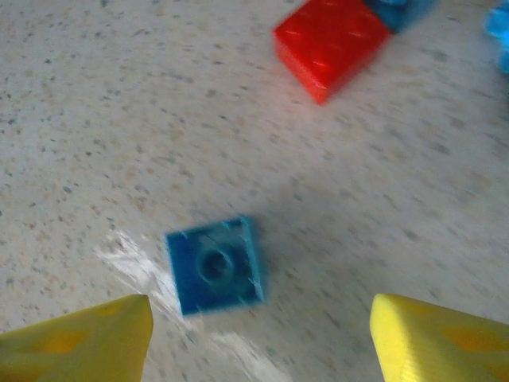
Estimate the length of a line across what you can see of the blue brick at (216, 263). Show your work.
Physical size: about 3.0 cm
Endpoints: (209, 224), (225, 308)
Size in pixels = sqrt((225 - 209)^2 + (308 - 224)^2) = 86 px
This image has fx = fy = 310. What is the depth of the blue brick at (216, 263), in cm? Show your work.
Distance from the camera = focal length * physical size / size in pixels = 310 * 3.0 / 86 = 10.8 cm
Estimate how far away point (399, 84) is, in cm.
12.8
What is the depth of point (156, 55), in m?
0.14
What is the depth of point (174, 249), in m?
0.12
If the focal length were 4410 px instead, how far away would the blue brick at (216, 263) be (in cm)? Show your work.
Distance from the camera = focal length * physical size / size in pixels = 4410 * 3.0 / 86 = 153.8 cm
